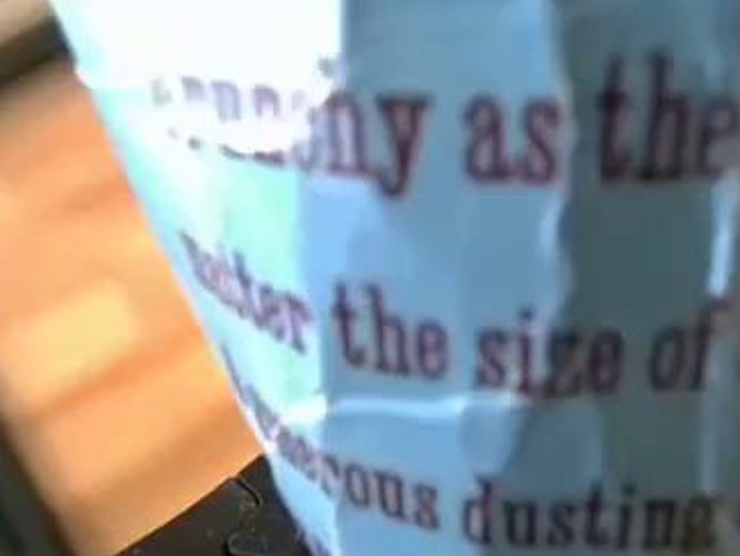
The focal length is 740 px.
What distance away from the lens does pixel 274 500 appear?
0.070 m

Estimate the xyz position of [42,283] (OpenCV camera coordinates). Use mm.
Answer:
(-145, 3, 338)

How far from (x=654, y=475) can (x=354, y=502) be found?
0.021m

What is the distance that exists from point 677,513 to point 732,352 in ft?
0.039

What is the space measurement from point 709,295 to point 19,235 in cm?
35.4

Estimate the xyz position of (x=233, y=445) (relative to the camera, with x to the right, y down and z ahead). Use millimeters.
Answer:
(-56, 70, 312)

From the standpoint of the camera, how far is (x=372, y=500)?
53 millimetres

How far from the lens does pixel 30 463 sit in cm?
31.3

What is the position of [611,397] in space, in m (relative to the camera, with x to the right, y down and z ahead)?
(0.015, 0.007, 0.044)

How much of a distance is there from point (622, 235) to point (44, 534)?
1.029ft

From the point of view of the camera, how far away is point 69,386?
0.323 meters

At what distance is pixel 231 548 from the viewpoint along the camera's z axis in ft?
0.204

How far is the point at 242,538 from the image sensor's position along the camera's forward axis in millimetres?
63

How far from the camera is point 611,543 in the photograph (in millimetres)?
48

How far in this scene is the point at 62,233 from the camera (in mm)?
346

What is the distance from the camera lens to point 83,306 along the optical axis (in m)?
0.334
